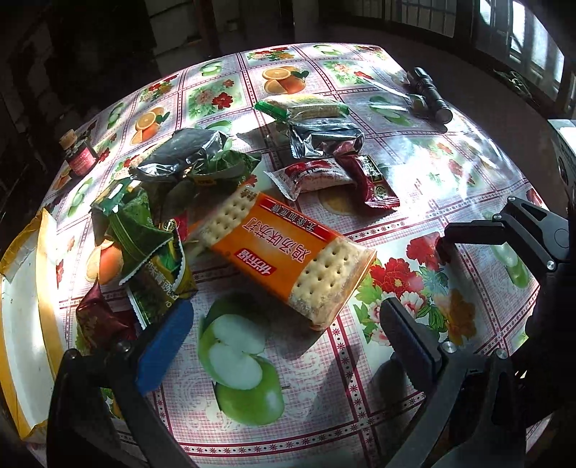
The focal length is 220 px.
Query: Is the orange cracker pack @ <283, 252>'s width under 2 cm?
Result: No
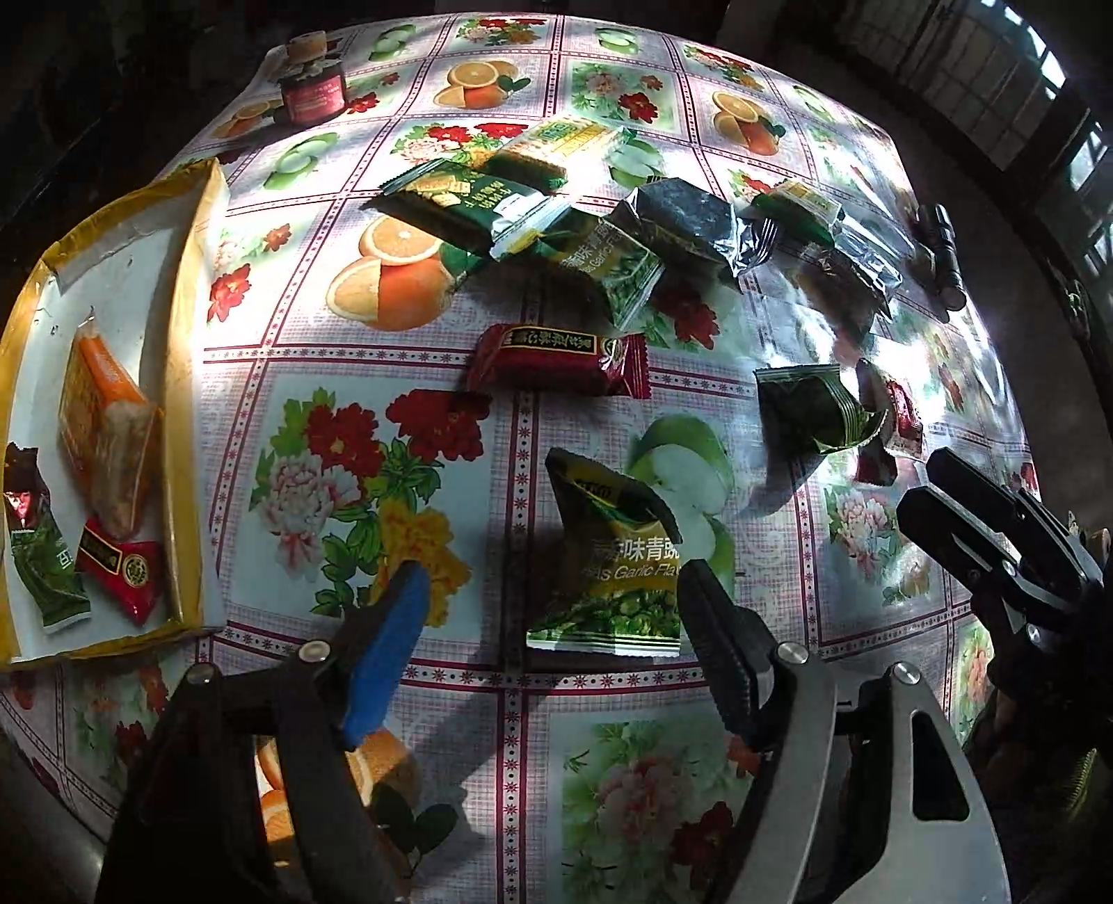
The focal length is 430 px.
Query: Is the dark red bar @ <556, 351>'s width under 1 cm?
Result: No
